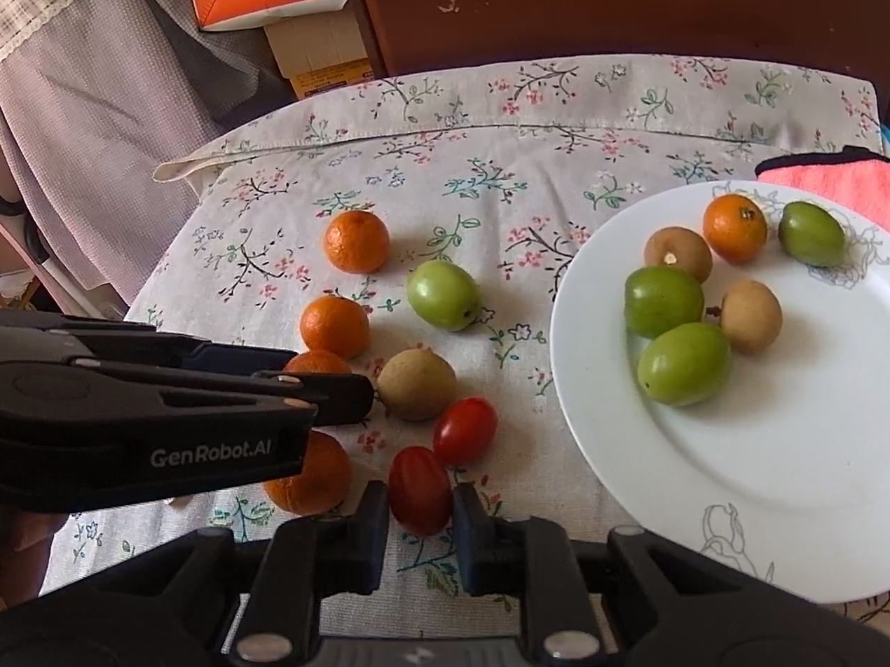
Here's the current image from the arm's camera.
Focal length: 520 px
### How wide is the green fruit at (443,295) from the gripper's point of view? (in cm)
3.3 centimetres

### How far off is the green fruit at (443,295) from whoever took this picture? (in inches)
8.4 inches

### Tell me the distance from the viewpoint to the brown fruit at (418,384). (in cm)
18.9 centimetres

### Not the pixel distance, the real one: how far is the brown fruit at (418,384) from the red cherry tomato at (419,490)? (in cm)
5.6 centimetres

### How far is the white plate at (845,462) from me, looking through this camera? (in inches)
5.5 inches

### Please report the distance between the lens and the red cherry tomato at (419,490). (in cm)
14.0 centimetres

